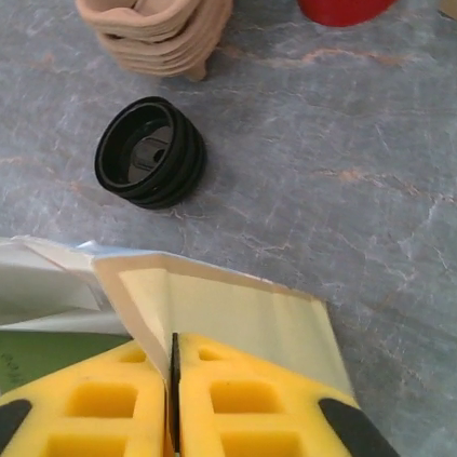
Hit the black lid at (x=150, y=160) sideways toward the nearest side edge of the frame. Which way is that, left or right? Left
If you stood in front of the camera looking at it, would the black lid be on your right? Yes
